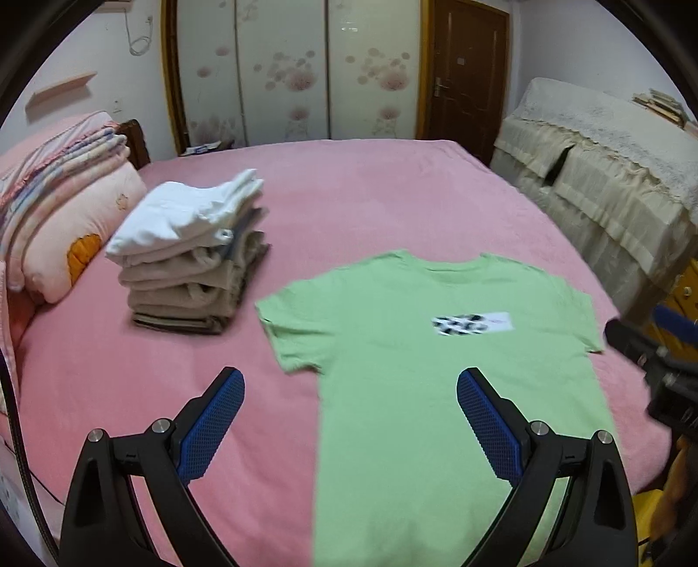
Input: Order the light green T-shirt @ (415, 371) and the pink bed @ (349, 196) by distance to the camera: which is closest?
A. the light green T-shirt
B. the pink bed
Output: A.
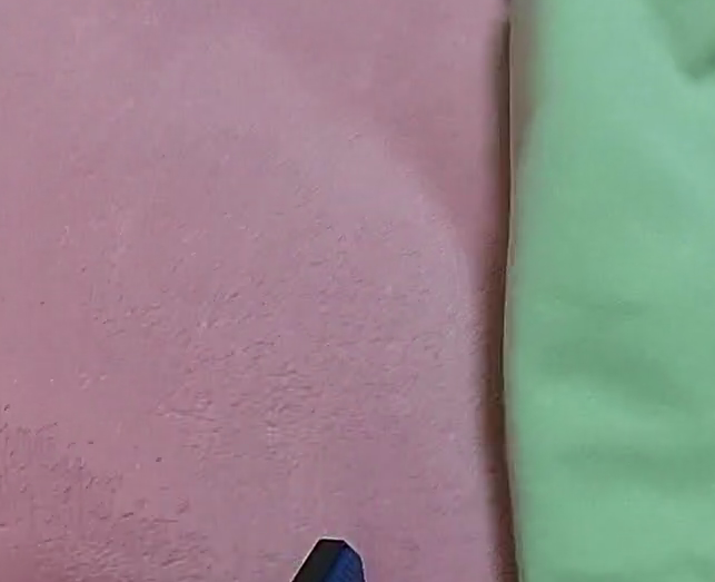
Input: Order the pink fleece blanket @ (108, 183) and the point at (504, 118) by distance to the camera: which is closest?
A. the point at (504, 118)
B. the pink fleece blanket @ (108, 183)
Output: B.
